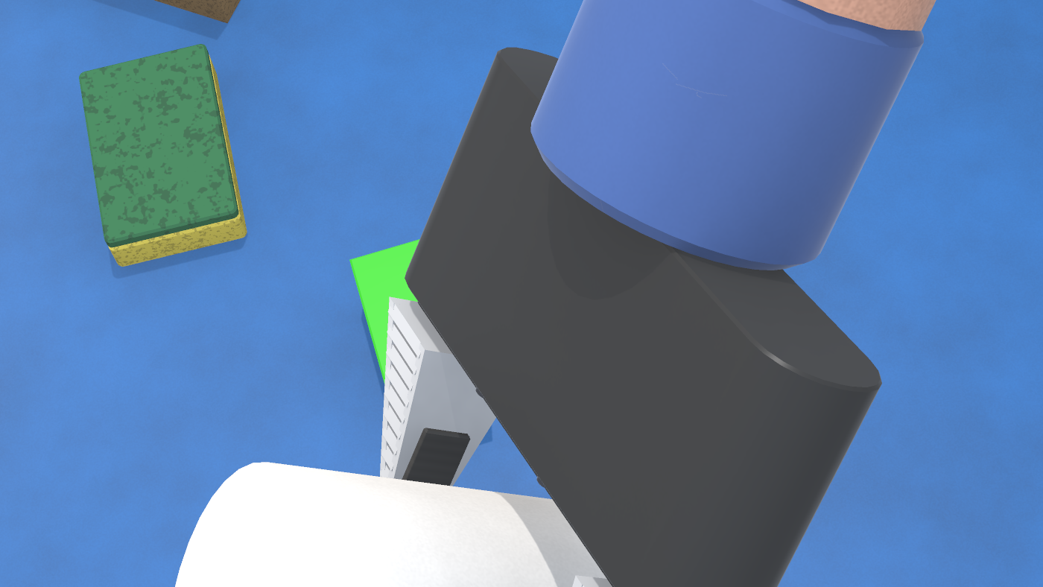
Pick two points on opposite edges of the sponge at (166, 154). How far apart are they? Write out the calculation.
Physical size ≈ 6.0 cm
Endpoints: (93, 168), (229, 142)
Apparent size = sqrt((229 - 93)^2 + (168 - 142)^2) = 138 px
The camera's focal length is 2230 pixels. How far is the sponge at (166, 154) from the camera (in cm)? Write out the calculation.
Distance from the camera = focal length * physical size / apparent size = 2230 * 6.0 / 138 = 97.0 cm
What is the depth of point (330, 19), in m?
1.010
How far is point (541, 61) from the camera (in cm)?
49.7
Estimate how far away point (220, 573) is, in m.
0.478
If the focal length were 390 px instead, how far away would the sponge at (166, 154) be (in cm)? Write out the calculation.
Distance from the camera = focal length * physical size / apparent size = 390 * 6.0 / 138 = 17.0 cm
